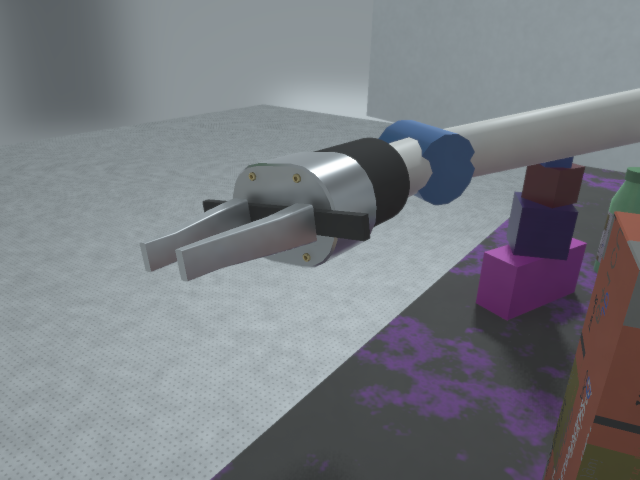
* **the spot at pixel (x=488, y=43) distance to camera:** 431.8 cm.
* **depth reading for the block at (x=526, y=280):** 54.2 cm.
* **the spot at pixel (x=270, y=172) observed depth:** 28.2 cm.
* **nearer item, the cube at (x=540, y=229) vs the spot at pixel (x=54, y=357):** The cube at (x=540, y=229).
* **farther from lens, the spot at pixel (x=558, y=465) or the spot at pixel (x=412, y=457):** The spot at pixel (x=412, y=457).
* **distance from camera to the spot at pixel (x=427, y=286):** 207.5 cm.
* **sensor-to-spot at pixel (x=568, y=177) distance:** 52.4 cm.
